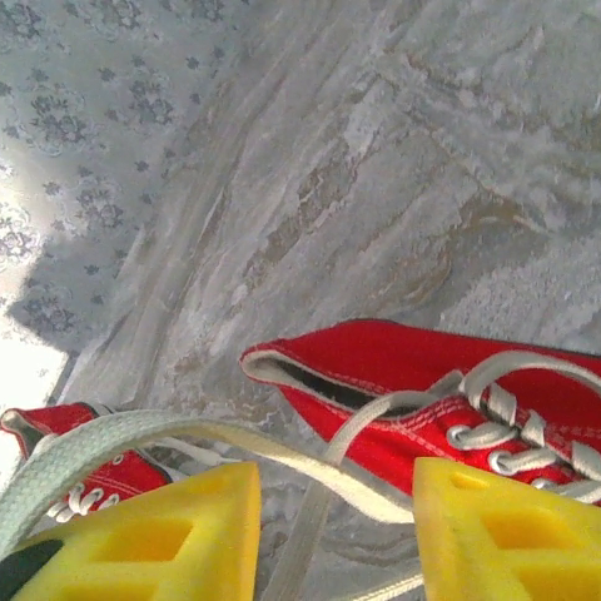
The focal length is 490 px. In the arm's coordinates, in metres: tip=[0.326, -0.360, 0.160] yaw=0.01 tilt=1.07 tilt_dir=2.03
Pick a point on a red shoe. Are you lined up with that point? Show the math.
Red shoe: at (554, 437)
Spot straight below the gripper: (552, 517)
Gap right in the picture ≈ 0.019 m
Gap up in the picture ≈ 0.020 m
Picture right, in the arm's axes = (cos(yaw), sin(yaw)) = (cos(0.01), sin(0.01)) = (1.000, 0.010)
Picture up, in the arm's axes = (-sin(yaw), cos(yaw)) = (-0.010, 1.000)
Move = gap right × picture right + gap up × picture up = 0.019 × (1.000, 0.010) + 0.020 × (-0.010, 1.000) = (0.019, 0.020) m
New position = tip + move = (0.326, -0.360) + (0.019, 0.020) = (0.345, -0.340) m
Distance to move = √(0.019² + 0.020²) = 0.028 m
Lined up (within 0.02 m)? 0.028 ≥ 0.02, so no
